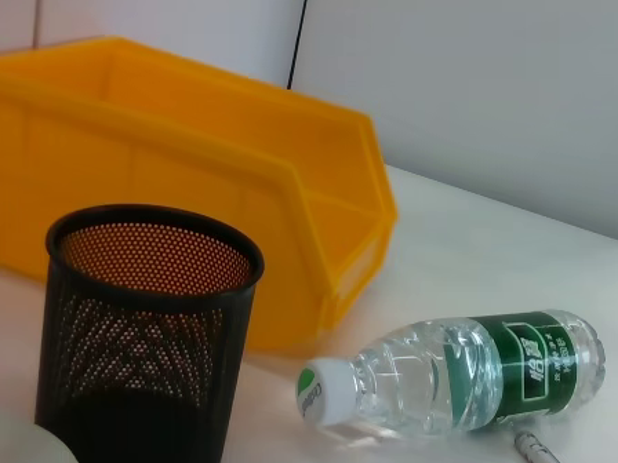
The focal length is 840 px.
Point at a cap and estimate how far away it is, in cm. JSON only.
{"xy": [324, 386], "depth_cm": 38.9}
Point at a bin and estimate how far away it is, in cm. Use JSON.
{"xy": [111, 120], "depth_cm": 42.9}
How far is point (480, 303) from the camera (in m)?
0.612
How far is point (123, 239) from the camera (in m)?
0.363
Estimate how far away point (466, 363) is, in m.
0.424
